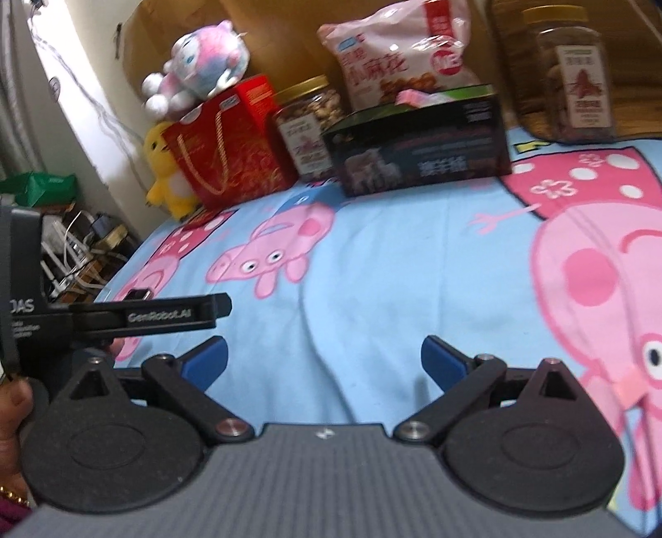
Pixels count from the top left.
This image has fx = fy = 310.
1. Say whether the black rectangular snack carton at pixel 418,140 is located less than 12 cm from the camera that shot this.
no
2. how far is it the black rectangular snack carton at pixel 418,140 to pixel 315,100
Somewhere around 19.9 cm.
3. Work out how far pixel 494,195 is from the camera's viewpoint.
I'd estimate 25.0 cm.
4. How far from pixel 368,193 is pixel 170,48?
The distance is about 57.9 cm.
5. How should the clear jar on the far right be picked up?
Grip it firmly around its sides and keep it upright.
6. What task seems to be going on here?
Someone seems to be holding a gripper over a cloth-covered surface, perhaps to pick up one of the items at the back.
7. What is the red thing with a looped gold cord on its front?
A red gift bag
